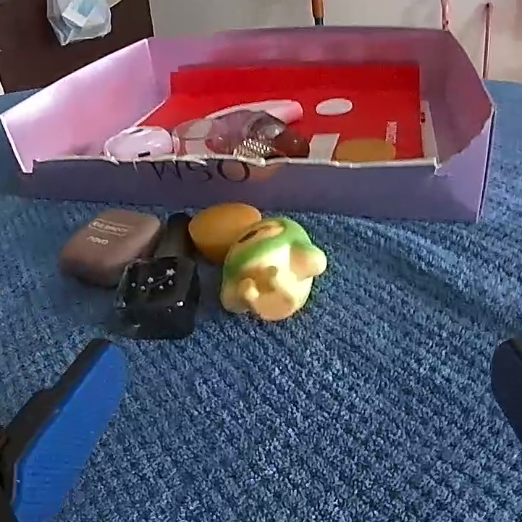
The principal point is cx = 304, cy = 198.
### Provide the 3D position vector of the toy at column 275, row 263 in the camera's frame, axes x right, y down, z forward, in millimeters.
(-12, 18, 171)

